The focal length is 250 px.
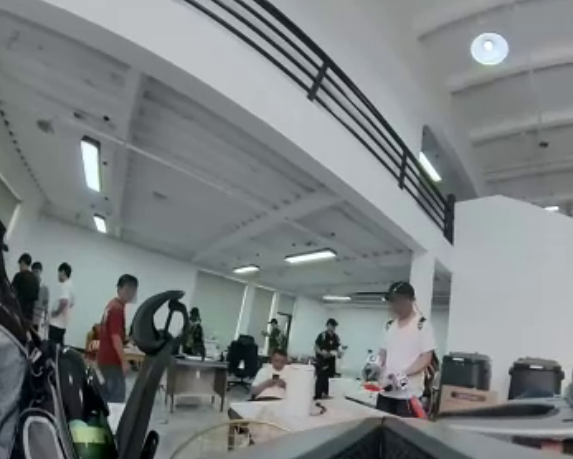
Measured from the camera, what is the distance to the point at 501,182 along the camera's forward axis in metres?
5.53

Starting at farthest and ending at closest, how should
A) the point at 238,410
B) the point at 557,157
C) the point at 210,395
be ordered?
the point at 557,157, the point at 210,395, the point at 238,410

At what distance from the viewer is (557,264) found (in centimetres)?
200.9

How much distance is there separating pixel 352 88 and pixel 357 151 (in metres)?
0.91

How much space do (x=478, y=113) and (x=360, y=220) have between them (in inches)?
167.91

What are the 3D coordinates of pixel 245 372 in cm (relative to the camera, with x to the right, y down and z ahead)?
(-94.0, 263.2, 444.7)

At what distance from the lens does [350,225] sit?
3406 millimetres

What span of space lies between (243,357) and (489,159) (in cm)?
745.2

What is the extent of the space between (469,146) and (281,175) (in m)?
4.89

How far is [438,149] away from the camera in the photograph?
16.461 ft

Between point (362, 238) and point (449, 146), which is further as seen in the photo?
point (449, 146)

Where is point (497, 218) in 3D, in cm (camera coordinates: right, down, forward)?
(315.0, -36.1, 298.7)

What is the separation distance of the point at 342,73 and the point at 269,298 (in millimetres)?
4664

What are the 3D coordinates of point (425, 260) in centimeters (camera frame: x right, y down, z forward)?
(175.4, 33.6, 286.9)

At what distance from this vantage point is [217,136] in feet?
7.98

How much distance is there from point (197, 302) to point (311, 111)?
4.52 m

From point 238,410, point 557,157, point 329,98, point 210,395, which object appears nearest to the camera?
point 238,410

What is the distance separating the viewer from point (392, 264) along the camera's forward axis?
3837 mm

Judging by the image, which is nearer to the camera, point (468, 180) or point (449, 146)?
point (449, 146)

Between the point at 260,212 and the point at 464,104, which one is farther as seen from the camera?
the point at 464,104

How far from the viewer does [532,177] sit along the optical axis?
15.784 ft

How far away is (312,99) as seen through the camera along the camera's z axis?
90.05 inches

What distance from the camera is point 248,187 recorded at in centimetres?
312.5
